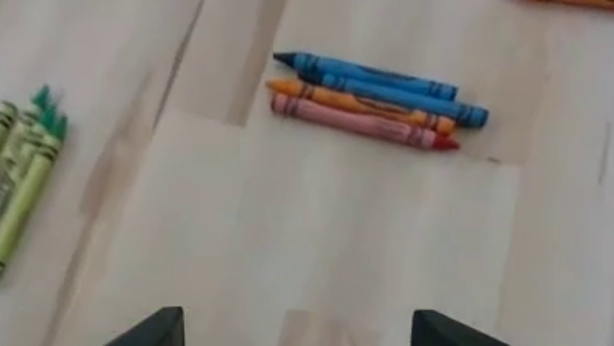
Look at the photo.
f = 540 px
Tell me whether the red crayon near (376, 127) needs to go down or up in the image to reach the longer blue crayon near (307, 63). Answer: up
Say left or right: where is the red crayon near (376, 127) relative to the gripper in the picture? Answer: right
So in this frame, is the gripper off to the left or the right of the longer blue crayon near (307, 63)? Answer: left
